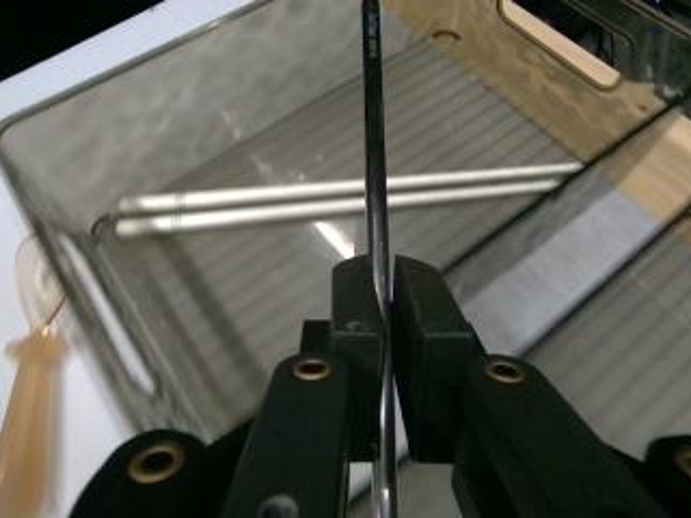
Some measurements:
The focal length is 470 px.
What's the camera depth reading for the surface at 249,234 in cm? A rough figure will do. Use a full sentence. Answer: Judging by eye, the surface at 249,234 is 24 centimeters from the camera.
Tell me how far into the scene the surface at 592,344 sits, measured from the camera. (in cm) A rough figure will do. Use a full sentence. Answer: The surface at 592,344 appears at a camera distance of 22 centimeters.
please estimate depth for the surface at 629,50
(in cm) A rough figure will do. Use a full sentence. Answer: The surface at 629,50 appears at a camera distance of 22 centimeters.
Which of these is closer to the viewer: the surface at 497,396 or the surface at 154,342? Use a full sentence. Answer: Of the surface at 497,396 and the surface at 154,342, the camera is closer to the surface at 497,396.
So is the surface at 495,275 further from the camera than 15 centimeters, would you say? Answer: yes
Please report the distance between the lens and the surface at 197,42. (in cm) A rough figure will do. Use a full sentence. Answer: Relative to the camera, the surface at 197,42 sits at a depth of 21 centimeters.
